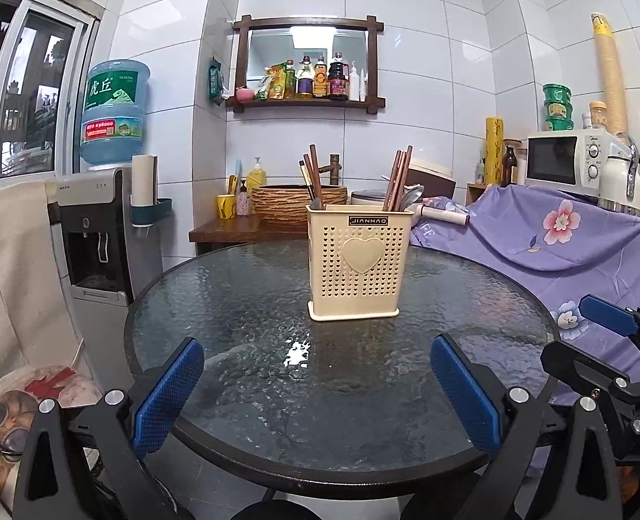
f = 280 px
[INFO] depth at the blue bottle at (116, 112): 673 millimetres
[INFO] depth at the wooden shelf at (307, 103): 1188 millimetres
[INFO] depth at the cream plastic utensil holder at (358, 264): 376 millimetres
[INFO] depth at the spot at (146, 54): 783 millimetres
[INFO] depth at the spot at (316, 113): 1267 millimetres
